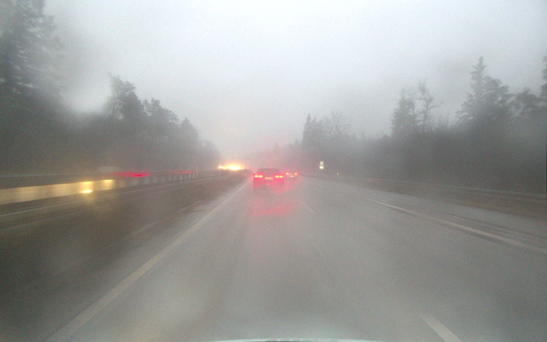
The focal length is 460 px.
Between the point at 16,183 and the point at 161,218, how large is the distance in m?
6.15

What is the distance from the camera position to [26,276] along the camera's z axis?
547cm

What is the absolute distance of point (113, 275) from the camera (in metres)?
6.71

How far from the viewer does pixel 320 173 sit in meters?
79.8

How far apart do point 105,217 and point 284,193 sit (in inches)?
647

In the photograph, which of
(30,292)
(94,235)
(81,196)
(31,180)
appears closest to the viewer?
(30,292)

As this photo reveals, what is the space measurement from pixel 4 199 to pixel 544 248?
10.0 m

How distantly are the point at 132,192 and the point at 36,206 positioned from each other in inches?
200

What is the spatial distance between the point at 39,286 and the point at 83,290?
507 millimetres

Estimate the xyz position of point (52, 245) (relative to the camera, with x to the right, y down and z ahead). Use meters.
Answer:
(-3.25, 1.06, 6.61)

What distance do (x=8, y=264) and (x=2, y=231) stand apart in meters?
0.95

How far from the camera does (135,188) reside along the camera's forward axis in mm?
13792

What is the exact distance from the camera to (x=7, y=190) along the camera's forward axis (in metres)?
7.08

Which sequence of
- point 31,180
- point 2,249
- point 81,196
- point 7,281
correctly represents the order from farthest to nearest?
point 81,196, point 31,180, point 2,249, point 7,281

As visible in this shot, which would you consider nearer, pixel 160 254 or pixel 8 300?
pixel 8 300

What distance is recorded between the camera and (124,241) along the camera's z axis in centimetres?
886

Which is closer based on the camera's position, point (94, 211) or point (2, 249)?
point (2, 249)

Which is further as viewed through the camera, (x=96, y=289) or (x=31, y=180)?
(x=31, y=180)

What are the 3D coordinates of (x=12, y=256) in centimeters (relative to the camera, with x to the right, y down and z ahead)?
(-334, 105, 577)

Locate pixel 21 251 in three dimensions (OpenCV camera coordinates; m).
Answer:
(-3.35, 1.04, 6.01)

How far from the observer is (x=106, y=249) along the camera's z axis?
8.02 m

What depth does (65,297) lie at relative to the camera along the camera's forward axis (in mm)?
5492

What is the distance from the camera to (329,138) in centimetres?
7940
